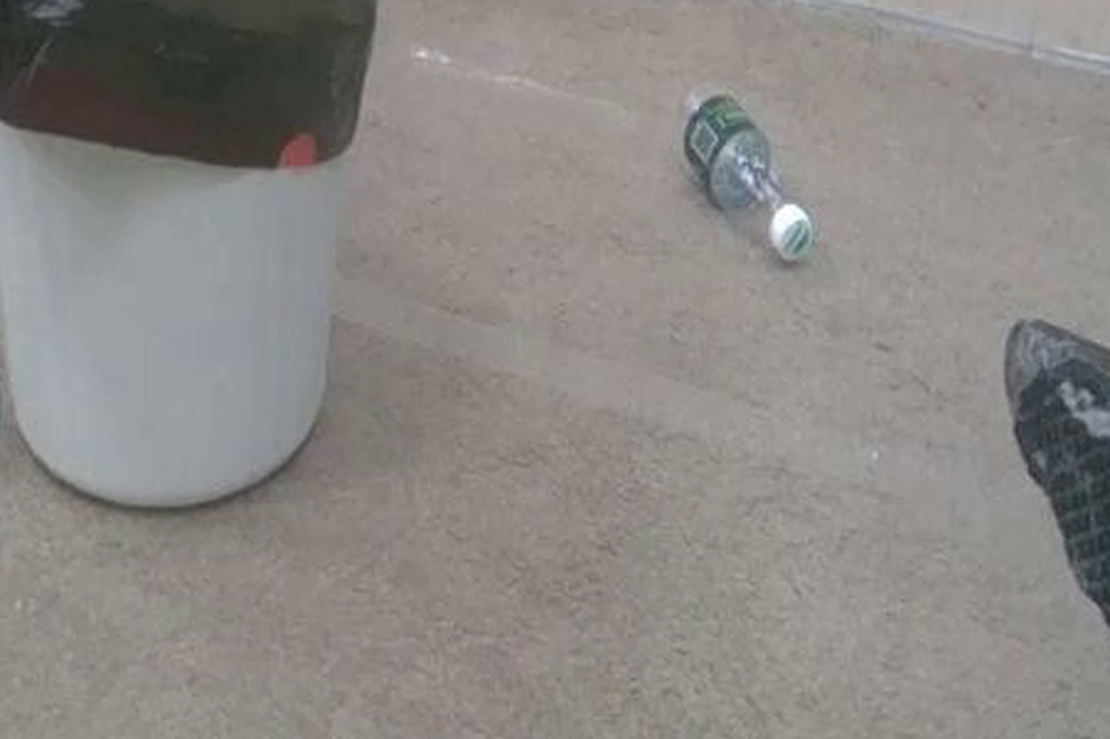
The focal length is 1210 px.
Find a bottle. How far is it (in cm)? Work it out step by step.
Position in the image: (732, 166)
Edges: (686, 101), (803, 257)
Span in the image = √((803 - 686)² + (257 - 101)²) = 195 px
Actual span ≈ 15.7 cm
Distance = focal length · actual span / span in the image = 1210 · 15.7 / 195 = 97.4 cm
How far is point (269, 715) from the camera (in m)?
0.587
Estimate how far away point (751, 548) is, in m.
0.708
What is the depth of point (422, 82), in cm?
118.3
